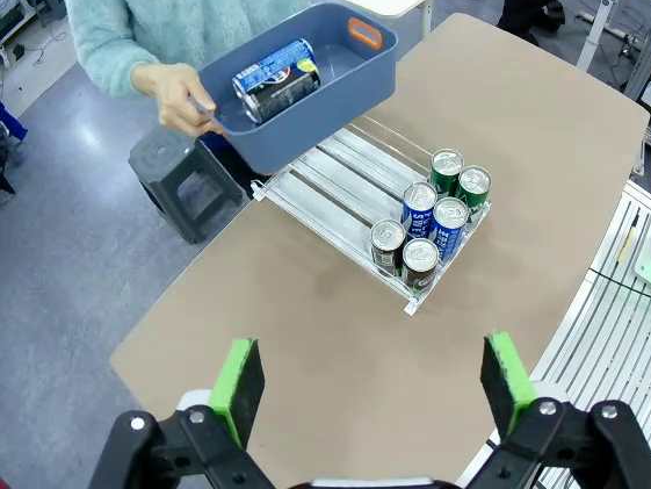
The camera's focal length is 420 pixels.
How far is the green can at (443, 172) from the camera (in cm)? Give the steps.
Physical span ≈ 4.3 cm
Edge pixels: (431, 171), (459, 175)
Span in pixels = √((459 − 431)² + (175 − 171)²) = 28 px
Depth = focal length × physical span ÷ span in pixels = 420 × 4.3 ÷ 28 = 64.5 cm
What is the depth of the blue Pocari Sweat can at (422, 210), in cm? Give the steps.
Physical span ≈ 4.5 cm
Edge pixels: (403, 209), (433, 211)
Span in pixels = √((433 − 403)² + (211 − 209)²) = 30 px
Depth = focal length × physical span ÷ span in pixels = 420 × 4.5 ÷ 30 = 63.0 cm
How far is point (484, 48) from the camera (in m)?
0.972
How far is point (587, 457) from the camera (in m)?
0.088
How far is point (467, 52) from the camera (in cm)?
96.3
